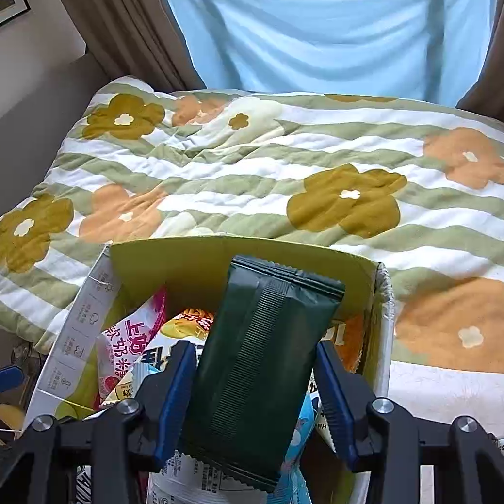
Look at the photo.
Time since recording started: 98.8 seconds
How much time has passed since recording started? 98.8 seconds have passed since recording started.
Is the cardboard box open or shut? The box is open at the top.
Please check if the dark green snack packet at (257,370)'s width goes beyond 3in. No.
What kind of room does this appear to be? A bedroom
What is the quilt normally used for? Keeping warm in bed
